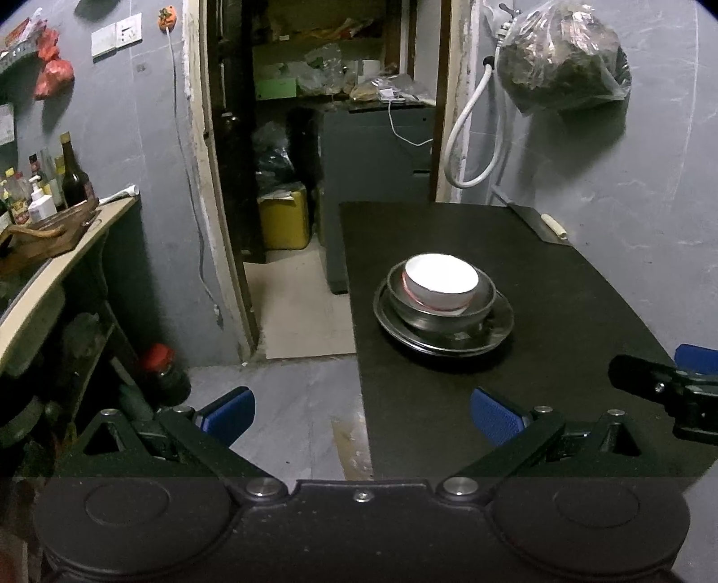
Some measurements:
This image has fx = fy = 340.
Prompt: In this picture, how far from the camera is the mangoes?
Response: I don't see the mangoes anywhere in the frame.

Prompt: Point to any table.
Response: 561,314

Prompt: Note to self: check how much farther the spot at pixel 416,51 is from the camera than the steel plate at pixel 443,330.
Response: about 117.5 cm

